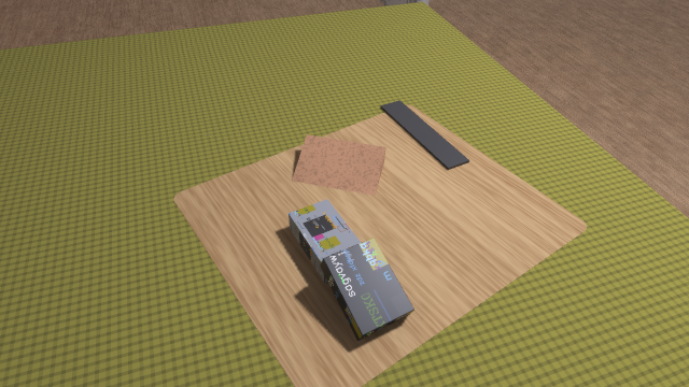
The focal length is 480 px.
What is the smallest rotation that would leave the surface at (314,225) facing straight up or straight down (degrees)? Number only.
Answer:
0
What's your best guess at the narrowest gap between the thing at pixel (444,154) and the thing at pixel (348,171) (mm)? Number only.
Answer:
58
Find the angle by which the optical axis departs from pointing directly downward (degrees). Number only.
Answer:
48
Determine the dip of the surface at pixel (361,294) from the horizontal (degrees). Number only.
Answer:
20
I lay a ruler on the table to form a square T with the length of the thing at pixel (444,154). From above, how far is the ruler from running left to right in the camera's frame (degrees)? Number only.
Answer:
30
